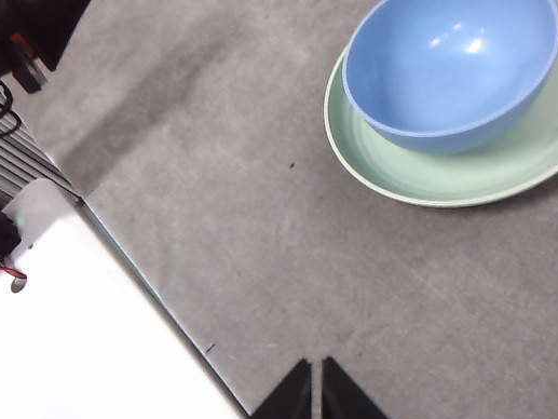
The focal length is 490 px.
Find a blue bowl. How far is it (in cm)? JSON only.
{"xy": [443, 75], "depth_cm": 36.7}
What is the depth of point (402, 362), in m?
0.31
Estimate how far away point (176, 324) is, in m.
0.38
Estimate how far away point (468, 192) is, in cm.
32.3
